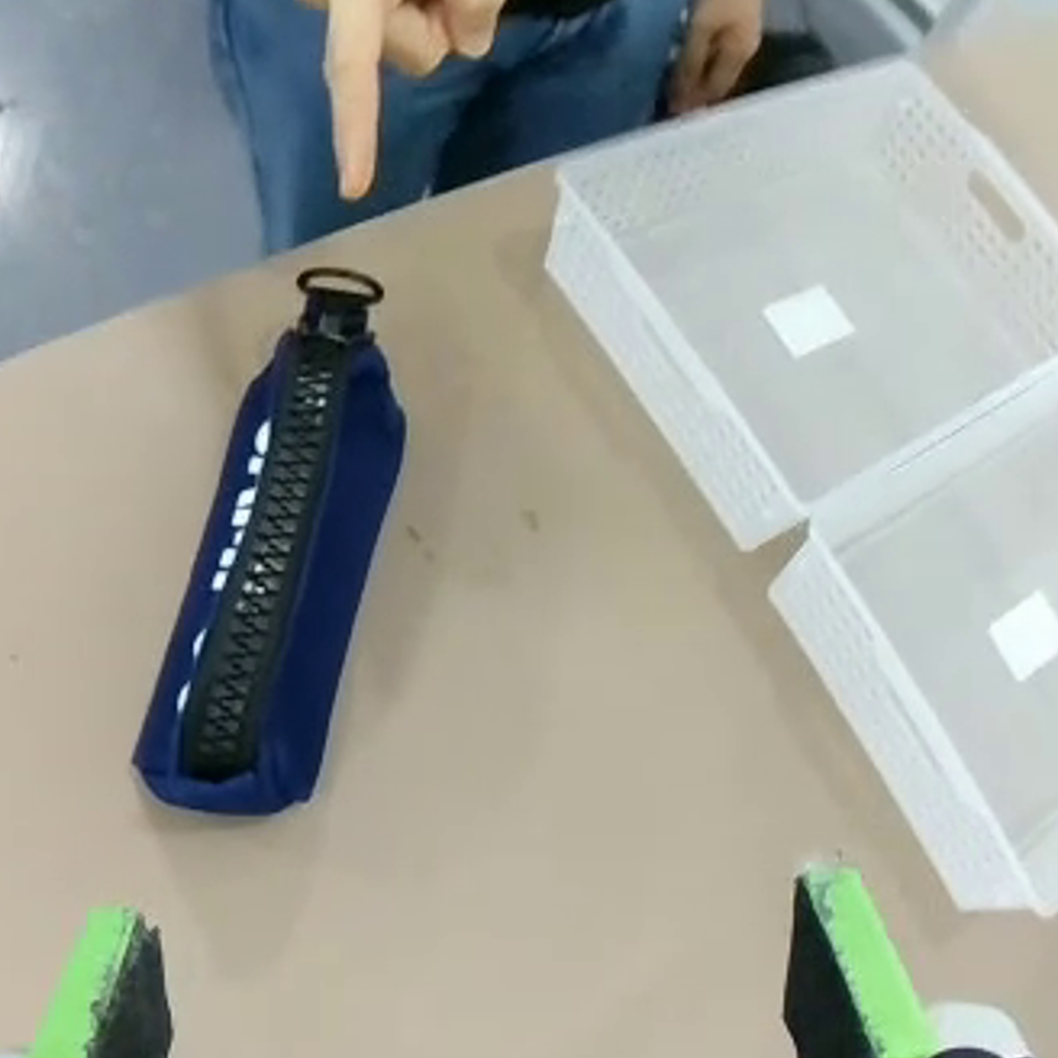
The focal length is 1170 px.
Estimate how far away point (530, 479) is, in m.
0.568
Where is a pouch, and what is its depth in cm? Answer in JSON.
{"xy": [275, 562], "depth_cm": 43.0}
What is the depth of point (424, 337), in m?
0.591
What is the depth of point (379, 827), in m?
0.491
